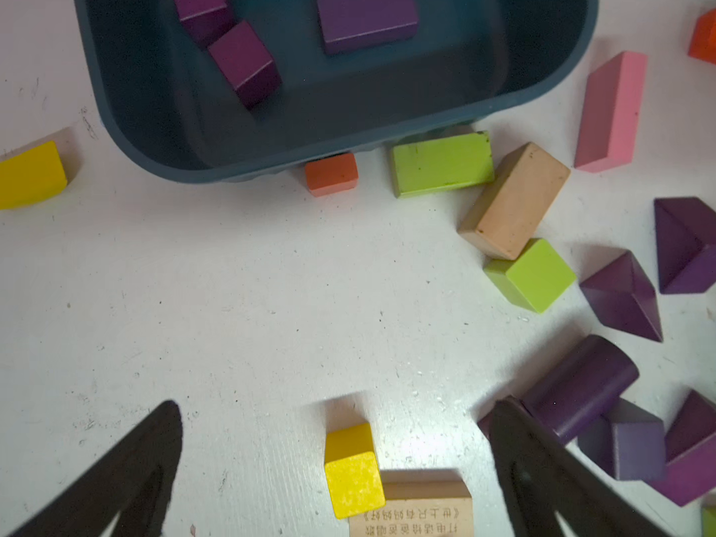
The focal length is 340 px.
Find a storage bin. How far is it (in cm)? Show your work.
Location: (124, 93)
Edges: (86, 60), (579, 60)
Apparent size = 579 − 86 = 493 px
Real size ≈ 23.0 cm
Distance from the camera = focal length × real size / apparent size = 340 × 23.0 / 493 = 15.9 cm
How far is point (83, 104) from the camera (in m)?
0.22
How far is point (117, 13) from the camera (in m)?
0.18
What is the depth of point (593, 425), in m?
0.20
